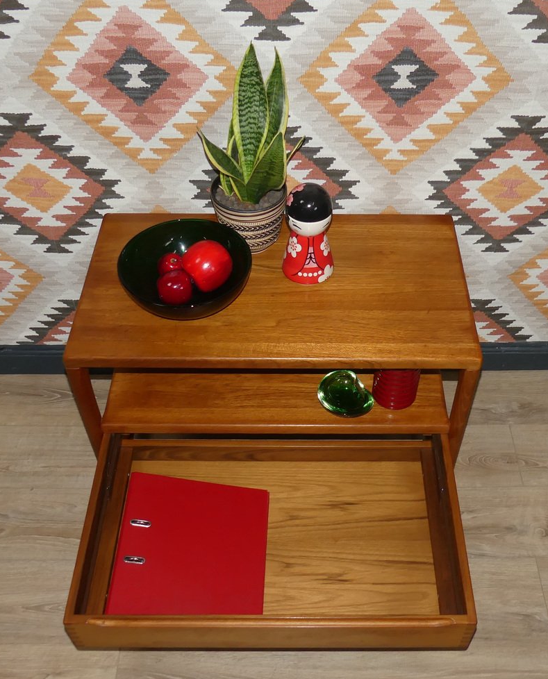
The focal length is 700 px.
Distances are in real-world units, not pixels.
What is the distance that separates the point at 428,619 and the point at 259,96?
104cm

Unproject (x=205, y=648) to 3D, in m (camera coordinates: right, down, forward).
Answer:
(-0.14, 0.64, 1.45)

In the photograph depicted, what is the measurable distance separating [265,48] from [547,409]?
1.26 m

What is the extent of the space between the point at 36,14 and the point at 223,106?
401mm

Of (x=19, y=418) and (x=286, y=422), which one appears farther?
(x=19, y=418)

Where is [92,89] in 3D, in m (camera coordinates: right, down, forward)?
(-0.38, -0.53, 1.48)

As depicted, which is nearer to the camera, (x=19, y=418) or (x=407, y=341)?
(x=407, y=341)

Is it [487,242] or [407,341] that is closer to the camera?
[407,341]

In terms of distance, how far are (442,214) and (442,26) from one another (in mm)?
437

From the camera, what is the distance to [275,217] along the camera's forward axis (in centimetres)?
148

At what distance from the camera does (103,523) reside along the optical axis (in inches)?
61.3

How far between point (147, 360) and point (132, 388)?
263 mm

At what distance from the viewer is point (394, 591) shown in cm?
151

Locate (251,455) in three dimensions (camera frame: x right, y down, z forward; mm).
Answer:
(-55, 287, 1733)

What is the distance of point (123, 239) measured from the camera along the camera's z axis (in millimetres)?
1602

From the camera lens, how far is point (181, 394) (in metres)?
1.60

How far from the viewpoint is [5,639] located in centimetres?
160

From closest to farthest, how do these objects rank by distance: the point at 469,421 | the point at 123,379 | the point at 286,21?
1. the point at 286,21
2. the point at 123,379
3. the point at 469,421

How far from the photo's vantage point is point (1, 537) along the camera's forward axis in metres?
1.77

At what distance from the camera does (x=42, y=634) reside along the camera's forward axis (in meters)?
1.61

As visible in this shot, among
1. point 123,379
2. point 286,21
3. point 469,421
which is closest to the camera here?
point 286,21

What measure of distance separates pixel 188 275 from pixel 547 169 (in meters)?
0.87

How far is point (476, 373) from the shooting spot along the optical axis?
1403mm
